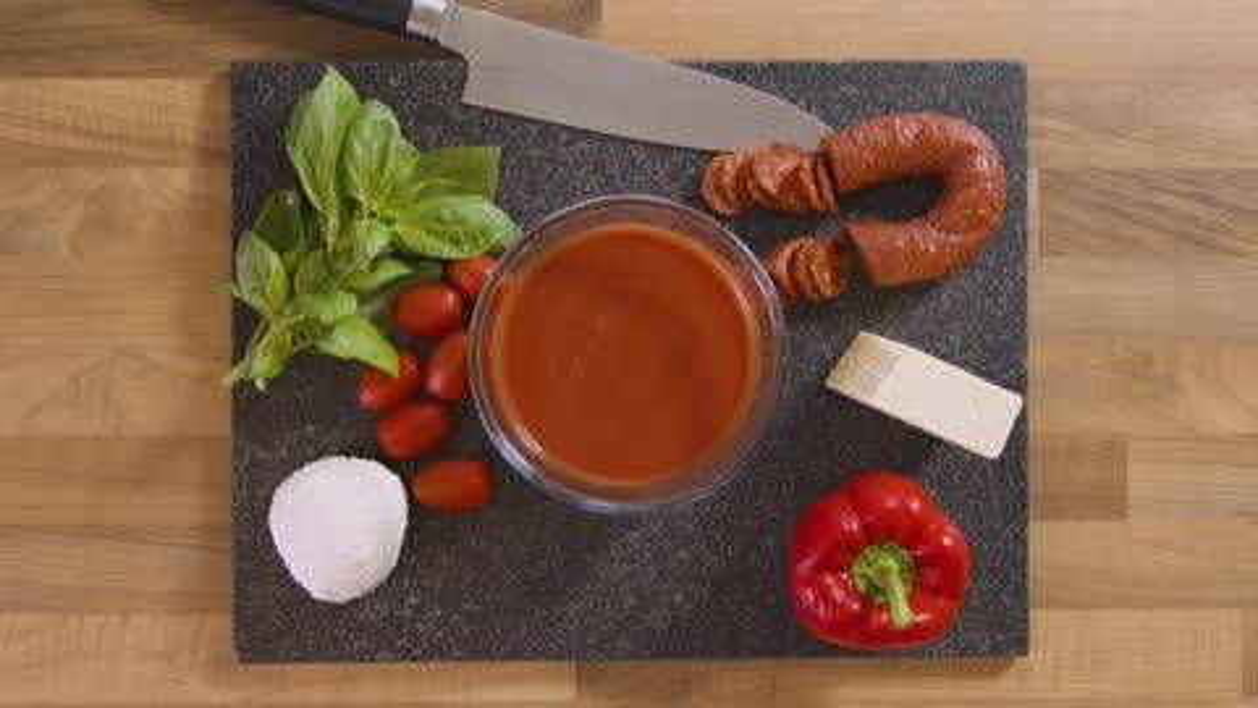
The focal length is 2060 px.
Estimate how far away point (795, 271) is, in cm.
102.8
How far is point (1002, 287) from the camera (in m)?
1.05
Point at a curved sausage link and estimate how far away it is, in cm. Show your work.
Pixel: (944, 216)
Opposite edges: (881, 119), (960, 266)
Size in pixels = sqrt((960 - 881)^2 + (266 - 119)^2) = 167 px
Actual size: about 8.3 cm
Distance = focal length * actual size / size in pixels = 2060 * 8.3 / 167 = 102.4 cm
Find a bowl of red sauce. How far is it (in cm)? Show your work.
Pixel: (627, 355)
Opposite edges: (551, 494), (706, 216)
Size in pixels = sqrt((706 - 551)^2 + (494 - 216)^2) = 318 px
Actual size: about 15.2 cm
Distance = focal length * actual size / size in pixels = 2060 * 15.2 / 318 = 98.5 cm
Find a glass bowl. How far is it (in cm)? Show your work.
Pixel: (735, 431)
Opposite edges: (567, 502), (706, 216)
Size in pixels = sqrt((706 - 567)^2 + (502 - 216)^2) = 318 px
Actual size: about 15.3 cm
Distance = focal length * actual size / size in pixels = 2060 * 15.3 / 318 = 99.1 cm
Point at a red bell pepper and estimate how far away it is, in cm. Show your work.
Pixel: (879, 565)
Opposite edges: (790, 567), (968, 562)
Size in pixels = sqrt((968 - 790)^2 + (567 - 562)^2) = 178 px
Actual size: about 8.7 cm
Distance = focal length * actual size / size in pixels = 2060 * 8.7 / 178 = 100.7 cm
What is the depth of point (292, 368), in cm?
105.0
